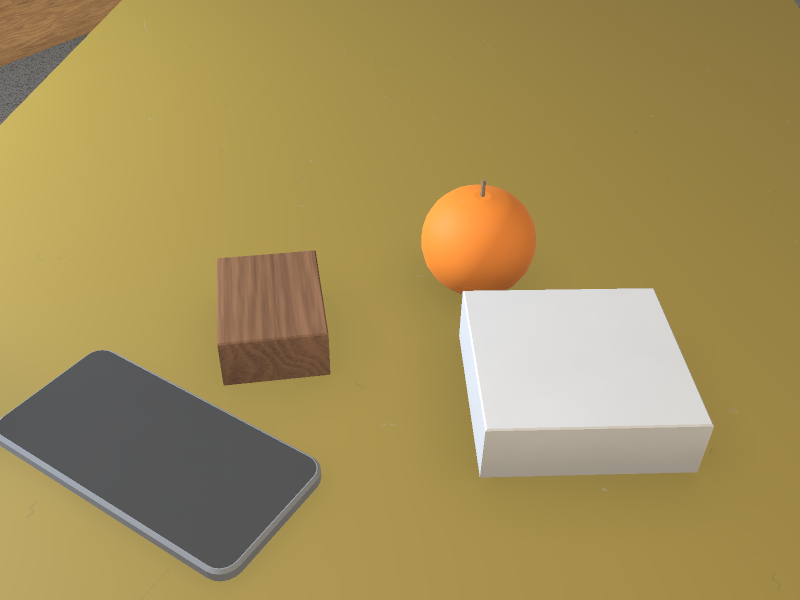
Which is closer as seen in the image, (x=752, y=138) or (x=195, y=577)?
(x=195, y=577)

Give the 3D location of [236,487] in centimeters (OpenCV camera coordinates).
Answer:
(-7.5, 8.6, 39.3)

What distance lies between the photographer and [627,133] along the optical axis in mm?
679

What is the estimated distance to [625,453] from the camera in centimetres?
40.3

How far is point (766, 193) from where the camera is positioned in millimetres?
614

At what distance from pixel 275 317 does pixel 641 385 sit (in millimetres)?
189

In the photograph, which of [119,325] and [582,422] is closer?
[582,422]

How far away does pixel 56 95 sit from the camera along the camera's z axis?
0.713 meters

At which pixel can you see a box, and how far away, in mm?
[578,384], 412 mm

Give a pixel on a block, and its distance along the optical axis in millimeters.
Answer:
(271, 318), 452 millimeters

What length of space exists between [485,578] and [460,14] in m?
0.645

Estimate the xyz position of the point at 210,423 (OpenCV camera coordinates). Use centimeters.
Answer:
(-9.3, 6.1, 42.3)

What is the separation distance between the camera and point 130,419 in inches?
16.70

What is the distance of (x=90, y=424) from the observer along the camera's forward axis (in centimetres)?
42.1

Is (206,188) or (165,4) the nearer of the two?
(206,188)

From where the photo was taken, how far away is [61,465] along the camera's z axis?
401 mm

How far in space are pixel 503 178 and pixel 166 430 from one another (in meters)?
0.317

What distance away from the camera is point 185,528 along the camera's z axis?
1.232 feet

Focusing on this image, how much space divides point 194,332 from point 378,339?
0.343ft
